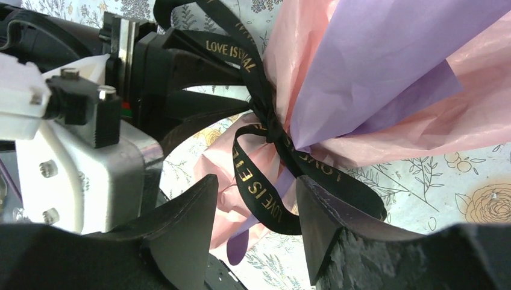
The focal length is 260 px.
- Checking alignment with the black ribbon at <235, 48>: does the arm go left or right?
1: left
2: right
- 1
- Along the tool's pointing axis, how far past the tip is the black ribbon at <235, 48>?
1: 12 cm
2: 8 cm
- 1
